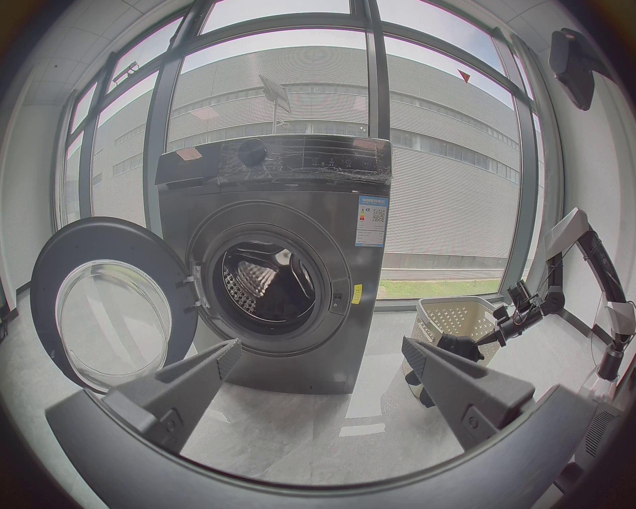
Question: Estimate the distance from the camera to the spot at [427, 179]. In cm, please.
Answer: 88.6 centimetres.

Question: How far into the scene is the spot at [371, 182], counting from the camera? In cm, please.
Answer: 33.5 centimetres.

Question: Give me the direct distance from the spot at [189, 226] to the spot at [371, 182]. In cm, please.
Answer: 45.0 centimetres.

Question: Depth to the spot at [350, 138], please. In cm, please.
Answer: 31.8 centimetres.

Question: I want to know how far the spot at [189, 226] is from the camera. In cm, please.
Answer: 37.6 centimetres.

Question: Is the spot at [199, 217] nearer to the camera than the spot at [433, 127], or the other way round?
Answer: The spot at [199, 217].

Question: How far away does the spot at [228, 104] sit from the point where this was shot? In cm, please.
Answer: 80.7 centimetres.

